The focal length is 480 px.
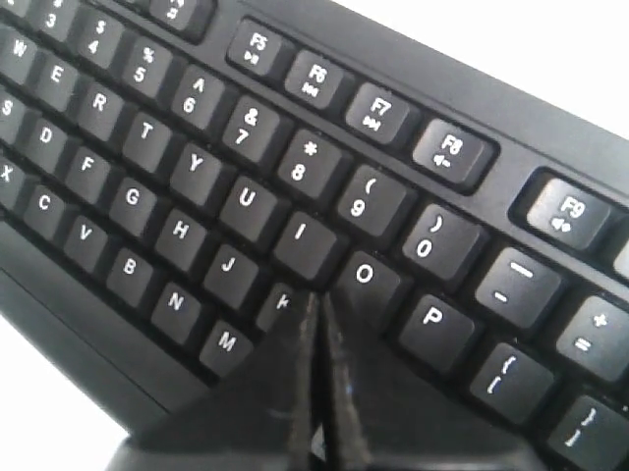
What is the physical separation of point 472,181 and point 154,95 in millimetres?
92

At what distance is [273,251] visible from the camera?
0.428ft

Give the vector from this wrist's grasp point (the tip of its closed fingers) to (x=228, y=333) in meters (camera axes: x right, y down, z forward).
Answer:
(-0.025, -0.001, 0.016)

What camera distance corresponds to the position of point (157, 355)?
0.145 m

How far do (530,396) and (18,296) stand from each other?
16.4cm

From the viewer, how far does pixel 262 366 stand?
80mm

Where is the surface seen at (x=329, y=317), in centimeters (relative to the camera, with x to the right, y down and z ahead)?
(0.3, 2.1, 9.9)

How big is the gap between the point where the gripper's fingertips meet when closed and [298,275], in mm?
20

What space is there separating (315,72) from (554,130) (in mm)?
58

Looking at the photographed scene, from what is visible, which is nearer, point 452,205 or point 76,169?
point 452,205

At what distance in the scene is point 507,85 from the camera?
11.3 centimetres

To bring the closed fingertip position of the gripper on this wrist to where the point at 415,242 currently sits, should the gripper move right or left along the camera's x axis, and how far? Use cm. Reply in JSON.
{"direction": "right", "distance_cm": 2.3}

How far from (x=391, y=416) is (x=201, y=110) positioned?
10.1 cm

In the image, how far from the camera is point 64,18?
152 mm

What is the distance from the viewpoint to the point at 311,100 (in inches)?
4.91

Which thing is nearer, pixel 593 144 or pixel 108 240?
pixel 593 144

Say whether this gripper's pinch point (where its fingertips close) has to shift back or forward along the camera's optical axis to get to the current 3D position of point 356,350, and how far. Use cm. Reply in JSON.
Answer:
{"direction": "back", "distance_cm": 3.4}

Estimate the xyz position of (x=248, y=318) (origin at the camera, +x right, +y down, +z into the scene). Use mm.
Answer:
(-18, 28, 134)

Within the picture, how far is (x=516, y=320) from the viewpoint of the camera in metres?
0.109

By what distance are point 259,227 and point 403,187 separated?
0.040 metres

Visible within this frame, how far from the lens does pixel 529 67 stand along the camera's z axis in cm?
12.4

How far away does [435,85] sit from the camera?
0.117m

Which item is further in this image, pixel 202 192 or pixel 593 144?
pixel 202 192

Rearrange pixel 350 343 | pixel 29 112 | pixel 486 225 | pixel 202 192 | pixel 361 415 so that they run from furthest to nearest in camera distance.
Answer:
pixel 29 112 → pixel 202 192 → pixel 486 225 → pixel 350 343 → pixel 361 415

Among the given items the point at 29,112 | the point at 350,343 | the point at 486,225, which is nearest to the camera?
the point at 350,343

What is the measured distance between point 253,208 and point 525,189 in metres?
0.068

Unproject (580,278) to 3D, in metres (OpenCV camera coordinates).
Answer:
(0.058, 0.014, 0.107)
